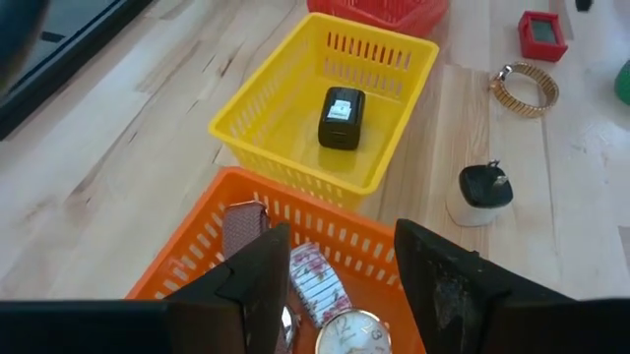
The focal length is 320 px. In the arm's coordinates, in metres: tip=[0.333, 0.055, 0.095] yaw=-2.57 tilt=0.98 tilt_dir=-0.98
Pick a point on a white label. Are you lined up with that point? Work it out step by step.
White label: pixel (340, 111)
Where the gripper would land, going straight down: (341, 295)
Gap right in the image ≈ 0.004 m
Gap up in the image ≈ 0.133 m
Image right, in the arm's axes = (cos(yaw), sin(yaw)) = (cos(-2.57), sin(-2.57)) = (-0.841, -0.541)
Image up, in the arm's axes = (-sin(yaw), cos(yaw)) = (0.541, -0.841)
Move = gap right × image right + gap up × image up = 0.004 × (-0.841, -0.541) + 0.133 × (0.541, -0.841) = (0.069, -0.114) m
Target = tip + move = (0.333, 0.055) + (0.069, -0.114) = (0.402, -0.059) m
Distance to move = √(0.069² + (-0.114)²) = 0.133 m
Lined up (within 0.02 m)? 0.133 ≥ 0.02, so no
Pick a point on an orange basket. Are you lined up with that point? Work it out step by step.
Orange basket: pixel (352, 239)
Where the gripper would land, going straight down: (341, 295)
Gap right in the image ≈ 0.008 m
Gap up in the image ≈ 0.027 m
Image right, in the arm's axes = (cos(yaw), sin(yaw)) = (cos(-2.57), sin(-2.57)) = (-0.841, -0.541)
Image up, in the arm's axes = (-sin(yaw), cos(yaw)) = (0.541, -0.841)
Move = gap right × image right + gap up × image up = 0.008 × (-0.841, -0.541) + 0.027 × (0.541, -0.841) = (0.008, -0.027) m
Target = tip + move = (0.333, 0.055) + (0.008, -0.027) = (0.341, 0.028) m
Distance to move = √(0.008² + (-0.027)²) = 0.028 m
Lined up (within 0.02 m)? 0.028 ≥ 0.02, so no
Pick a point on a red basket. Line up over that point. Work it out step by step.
Red basket: pixel (409, 18)
Where the gripper would land, going straight down: (341, 295)
Gap right in the image ≈ 0.068 m
Gap up in the image ≈ 0.225 m
Image right, in the arm's axes = (cos(yaw), sin(yaw)) = (cos(-2.57), sin(-2.57)) = (-0.841, -0.541)
Image up, in the arm's axes = (-sin(yaw), cos(yaw)) = (0.541, -0.841)
Move = gap right × image right + gap up × image up = 0.068 × (-0.841, -0.541) + 0.225 × (0.541, -0.841) = (0.065, -0.226) m
Target = tip + move = (0.333, 0.055) + (0.065, -0.226) = (0.398, -0.171) m
Distance to move = √(0.065² + (-0.226)²) = 0.235 m
Lined up before moving (within 0.02 m)? 0.235 ≥ 0.02, so no
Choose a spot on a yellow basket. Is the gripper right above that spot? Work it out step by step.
Yellow basket: pixel (338, 52)
Where the gripper would land, going straight down: (341, 295)
Gap right in the image ≈ 0.005 m
Gap up in the image ≈ 0.208 m
Image right, in the arm's axes = (cos(yaw), sin(yaw)) = (cos(-2.57), sin(-2.57)) = (-0.841, -0.541)
Image up, in the arm's axes = (-sin(yaw), cos(yaw)) = (0.541, -0.841)
Move = gap right × image right + gap up × image up = 0.005 × (-0.841, -0.541) + 0.208 × (0.541, -0.841) = (0.108, -0.178) m
Target = tip + move = (0.333, 0.055) + (0.108, -0.178) = (0.441, -0.123) m
Distance to move = √(0.108² + (-0.178)²) = 0.208 m
Lined up (within 0.02 m)? 0.208 ≥ 0.02, so no
